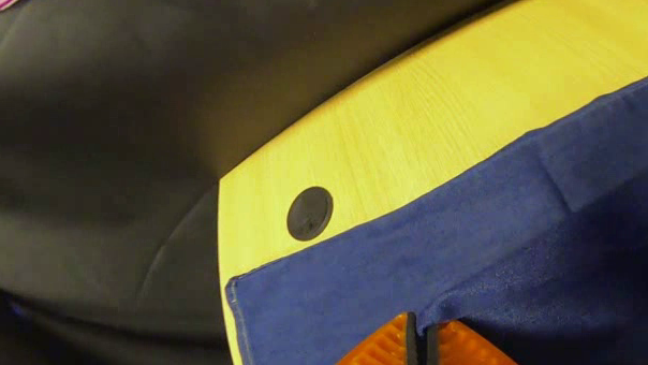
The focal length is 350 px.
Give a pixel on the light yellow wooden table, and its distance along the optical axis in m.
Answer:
[490,74], 0.264 m

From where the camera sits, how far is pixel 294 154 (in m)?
0.378

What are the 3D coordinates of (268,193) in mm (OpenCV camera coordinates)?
(-61, 14, 372)

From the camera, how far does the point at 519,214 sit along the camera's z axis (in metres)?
0.181

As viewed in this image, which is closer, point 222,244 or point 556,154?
point 556,154

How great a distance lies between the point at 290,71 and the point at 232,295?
258mm

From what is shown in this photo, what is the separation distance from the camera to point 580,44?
0.715ft

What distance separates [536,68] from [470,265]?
0.659 ft

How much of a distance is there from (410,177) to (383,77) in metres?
0.151

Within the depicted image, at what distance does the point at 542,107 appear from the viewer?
21.7 cm

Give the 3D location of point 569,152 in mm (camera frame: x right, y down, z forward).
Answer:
(151, -21, 174)

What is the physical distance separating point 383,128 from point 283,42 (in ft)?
0.437

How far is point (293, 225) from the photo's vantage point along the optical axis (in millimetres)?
321

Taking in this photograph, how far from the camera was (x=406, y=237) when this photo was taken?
0.762 feet

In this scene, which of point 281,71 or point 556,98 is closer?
point 556,98

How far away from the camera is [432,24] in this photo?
1.009ft

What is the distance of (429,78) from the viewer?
0.308 m
